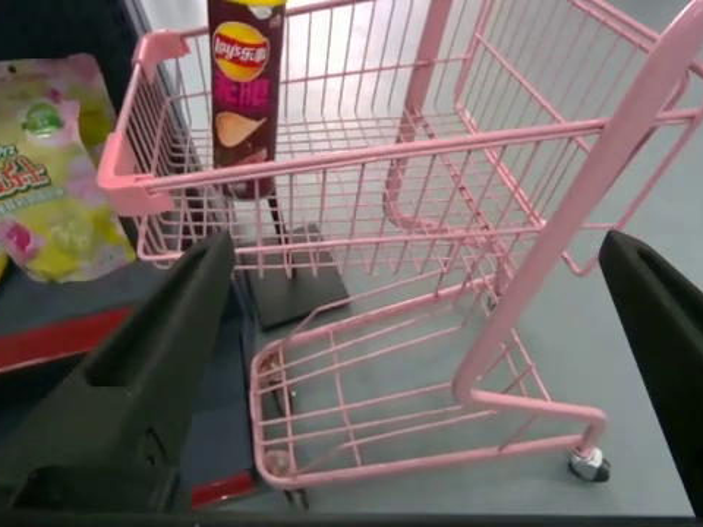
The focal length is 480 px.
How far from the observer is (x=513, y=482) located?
85.2cm

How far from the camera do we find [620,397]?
3.230 ft

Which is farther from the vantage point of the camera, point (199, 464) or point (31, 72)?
point (199, 464)

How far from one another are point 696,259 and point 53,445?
5.119ft

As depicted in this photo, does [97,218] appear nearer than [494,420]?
Yes

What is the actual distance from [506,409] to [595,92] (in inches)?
65.76

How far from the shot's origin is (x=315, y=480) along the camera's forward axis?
0.782 m

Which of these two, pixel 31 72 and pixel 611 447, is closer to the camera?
pixel 31 72

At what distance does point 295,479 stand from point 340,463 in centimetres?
11.0

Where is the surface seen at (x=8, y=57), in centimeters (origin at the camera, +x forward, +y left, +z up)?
(62.5, 43.1, 25.9)

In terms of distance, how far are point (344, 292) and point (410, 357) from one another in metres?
0.223

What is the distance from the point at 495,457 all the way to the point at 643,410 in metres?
0.397

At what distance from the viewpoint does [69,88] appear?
1.857 feet

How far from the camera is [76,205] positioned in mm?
536

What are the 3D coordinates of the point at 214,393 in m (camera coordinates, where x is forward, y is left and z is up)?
(0.913, 0.255, -0.244)

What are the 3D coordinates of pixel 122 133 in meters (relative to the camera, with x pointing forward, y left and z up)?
(0.404, 0.188, 0.107)

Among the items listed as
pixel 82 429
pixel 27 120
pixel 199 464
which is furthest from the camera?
pixel 199 464

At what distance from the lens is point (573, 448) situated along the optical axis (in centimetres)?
86.9

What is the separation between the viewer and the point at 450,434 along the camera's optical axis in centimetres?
90.6

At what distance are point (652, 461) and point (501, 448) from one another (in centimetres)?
34.0

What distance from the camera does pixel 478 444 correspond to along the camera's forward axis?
2.937ft

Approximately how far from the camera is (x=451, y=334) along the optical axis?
107.4 centimetres

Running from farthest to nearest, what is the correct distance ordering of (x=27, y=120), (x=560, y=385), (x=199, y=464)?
(x=560, y=385) → (x=199, y=464) → (x=27, y=120)
